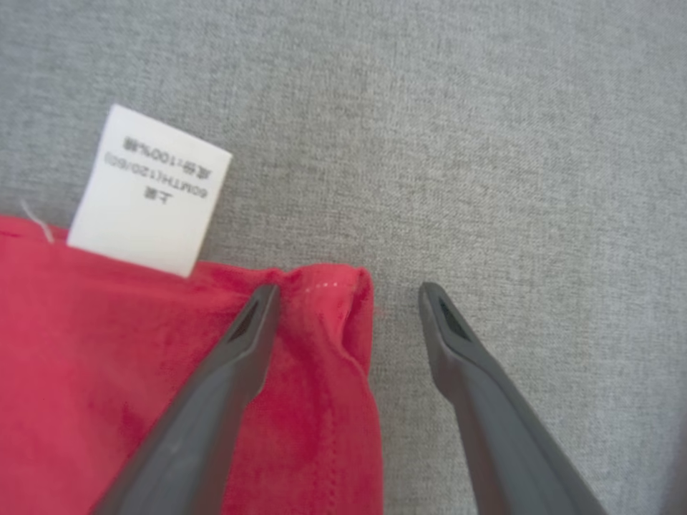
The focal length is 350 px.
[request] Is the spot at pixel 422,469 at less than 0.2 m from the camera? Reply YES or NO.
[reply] YES
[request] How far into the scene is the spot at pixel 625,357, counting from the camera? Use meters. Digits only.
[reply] 0.114
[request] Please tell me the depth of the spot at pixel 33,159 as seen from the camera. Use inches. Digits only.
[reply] 3.7
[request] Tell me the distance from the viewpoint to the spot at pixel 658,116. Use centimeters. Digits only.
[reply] 12.6
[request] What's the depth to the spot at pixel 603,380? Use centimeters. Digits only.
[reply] 11.2
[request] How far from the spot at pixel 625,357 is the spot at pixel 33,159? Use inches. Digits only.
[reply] 7.5
